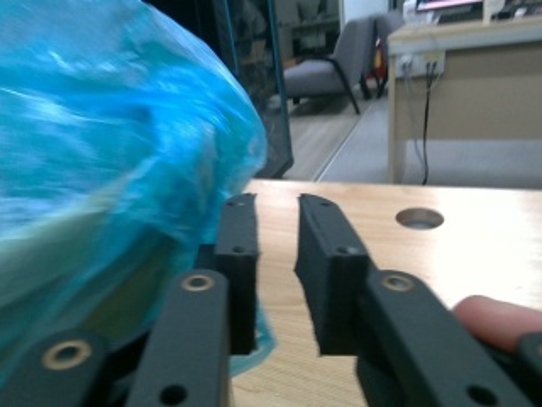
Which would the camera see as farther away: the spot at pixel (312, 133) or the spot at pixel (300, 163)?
spot at pixel (312, 133)
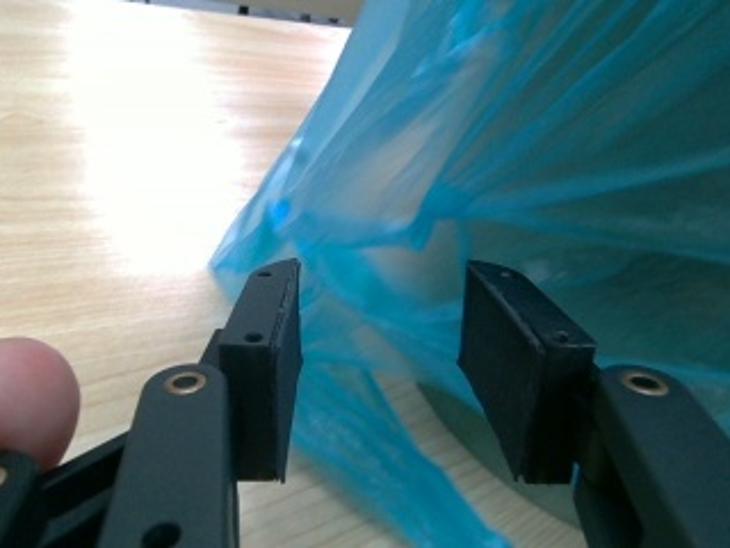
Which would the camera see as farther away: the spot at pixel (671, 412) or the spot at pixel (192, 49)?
spot at pixel (192, 49)
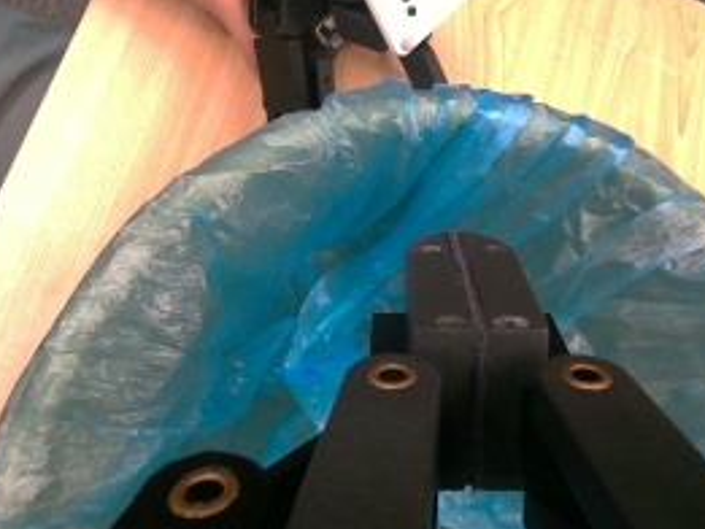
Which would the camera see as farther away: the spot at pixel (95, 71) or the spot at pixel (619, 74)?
spot at pixel (619, 74)
